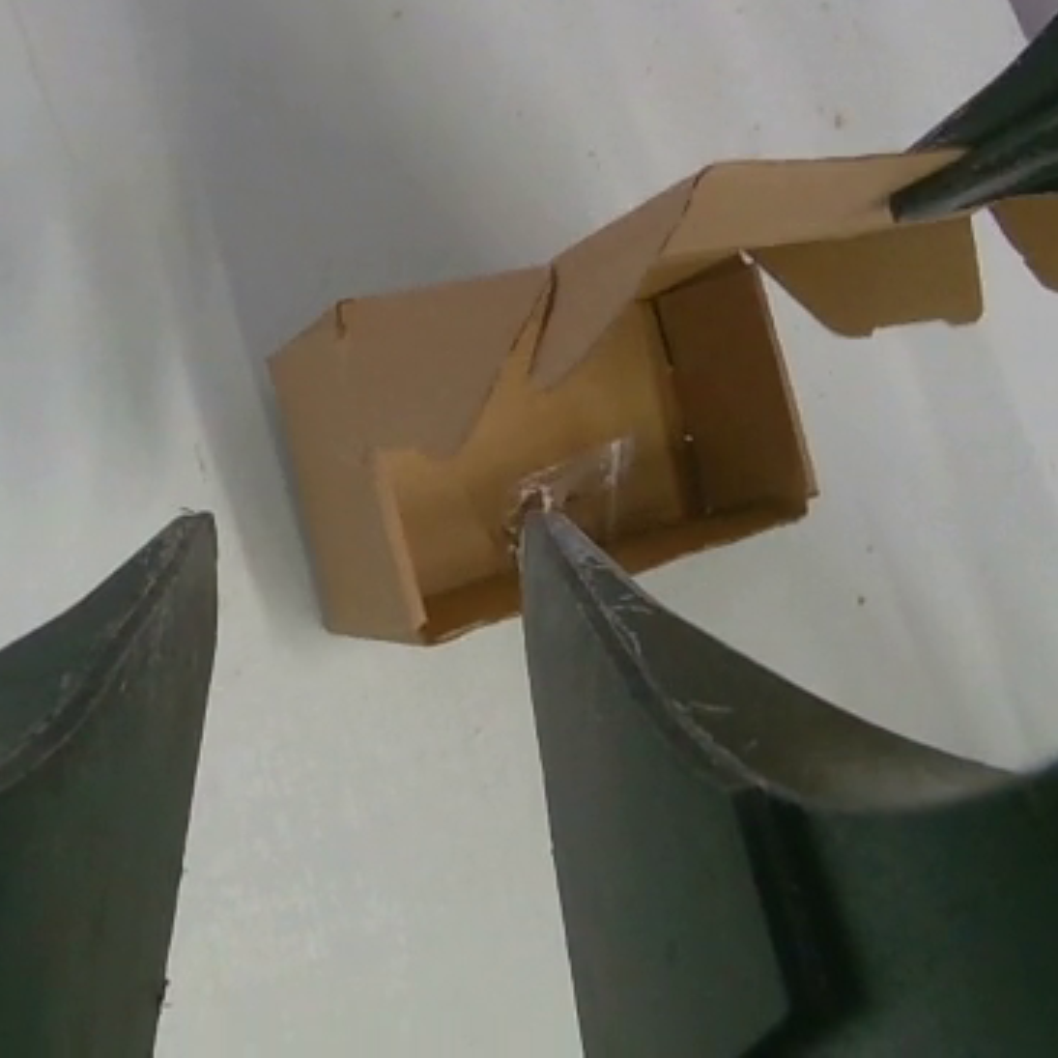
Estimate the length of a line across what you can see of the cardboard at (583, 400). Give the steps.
Actual size ≈ 20.5 cm
Opposite edges: (299, 498), (976, 266)
Size in pixels = √((976 − 299)² + (498 − 266)²) = 716 px
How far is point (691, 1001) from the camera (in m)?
0.071
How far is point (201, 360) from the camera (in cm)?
36.7
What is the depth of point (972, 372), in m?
0.580
